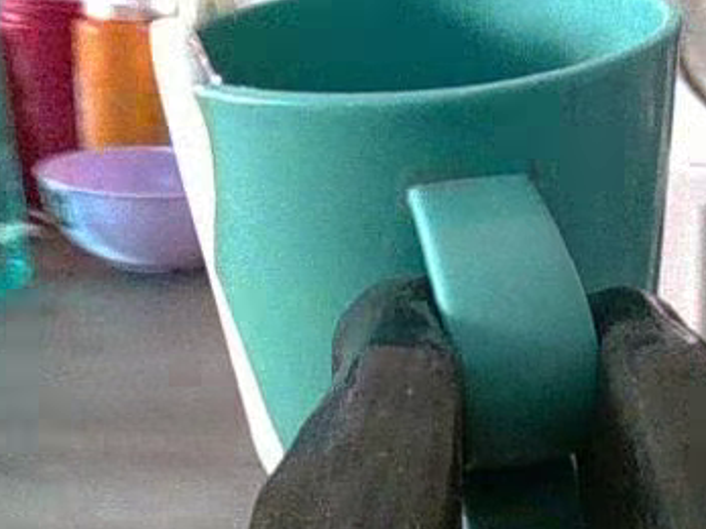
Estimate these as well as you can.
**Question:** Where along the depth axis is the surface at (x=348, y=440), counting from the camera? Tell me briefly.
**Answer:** Looking through the camera, the surface at (x=348, y=440) is about 6.6 centimeters away.

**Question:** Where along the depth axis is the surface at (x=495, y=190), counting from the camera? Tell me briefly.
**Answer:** Looking through the camera, the surface at (x=495, y=190) is about 9.4 centimeters away.

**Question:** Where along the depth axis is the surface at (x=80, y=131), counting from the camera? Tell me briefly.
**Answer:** Looking through the camera, the surface at (x=80, y=131) is about 64.6 centimeters away.

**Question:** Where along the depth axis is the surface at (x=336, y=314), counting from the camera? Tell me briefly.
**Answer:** Looking through the camera, the surface at (x=336, y=314) is about 11.3 centimeters away.

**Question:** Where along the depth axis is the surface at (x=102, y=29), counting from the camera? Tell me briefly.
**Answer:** Looking through the camera, the surface at (x=102, y=29) is about 60.8 centimeters away.

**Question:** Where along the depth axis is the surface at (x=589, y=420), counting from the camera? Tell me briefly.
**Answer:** Looking through the camera, the surface at (x=589, y=420) is about 7.8 centimeters away.

